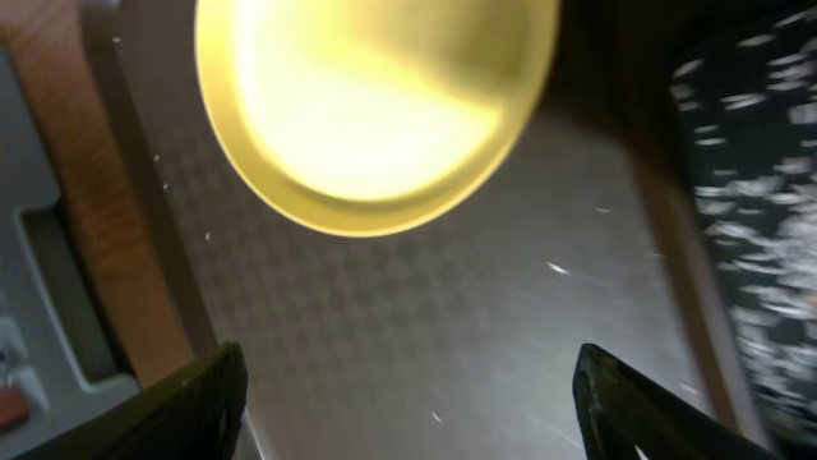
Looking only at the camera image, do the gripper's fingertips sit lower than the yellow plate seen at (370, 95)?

yes

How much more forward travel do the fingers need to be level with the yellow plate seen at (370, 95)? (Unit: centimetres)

14.2 centimeters

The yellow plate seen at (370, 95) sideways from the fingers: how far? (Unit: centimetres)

1.8 centimeters to the left

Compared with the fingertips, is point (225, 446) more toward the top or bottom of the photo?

bottom

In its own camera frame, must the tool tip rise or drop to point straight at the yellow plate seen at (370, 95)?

up

